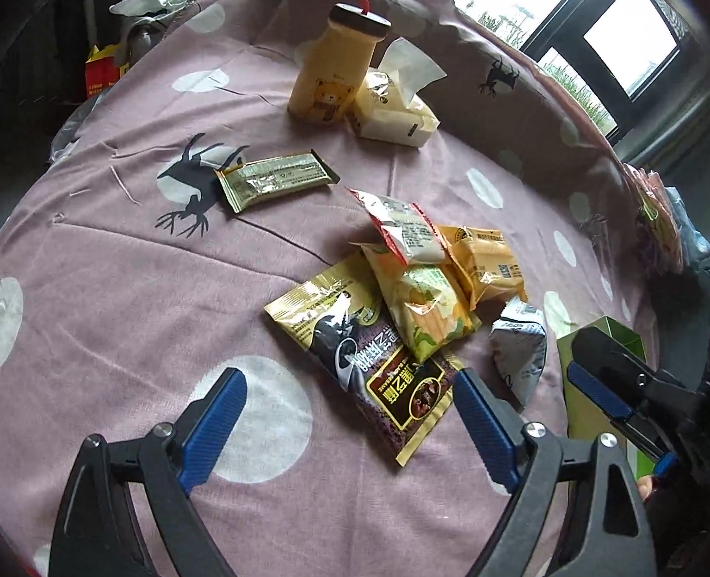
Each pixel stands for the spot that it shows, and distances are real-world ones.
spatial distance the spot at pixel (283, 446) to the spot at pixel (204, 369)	5.8 cm
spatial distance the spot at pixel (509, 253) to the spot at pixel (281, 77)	34.4 cm
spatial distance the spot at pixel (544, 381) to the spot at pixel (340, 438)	21.4 cm
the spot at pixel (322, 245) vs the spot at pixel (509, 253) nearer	the spot at pixel (322, 245)
